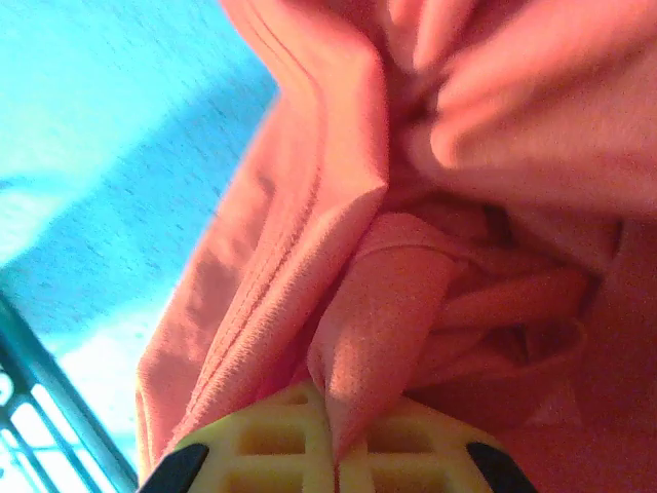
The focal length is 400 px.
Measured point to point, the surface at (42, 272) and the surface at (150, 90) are one hundred seventy-nine millimetres apart.
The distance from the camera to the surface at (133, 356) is two hundred ninety-nine millimetres.
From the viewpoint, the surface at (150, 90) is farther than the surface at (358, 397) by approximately two hundred sixty-one millimetres.
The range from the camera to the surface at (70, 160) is three hundred forty-five millimetres.
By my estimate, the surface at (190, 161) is three hundred eight millimetres from the camera.
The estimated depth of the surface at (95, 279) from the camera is three hundred twenty millimetres.
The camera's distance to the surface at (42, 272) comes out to three hundred thirty-eight millimetres.
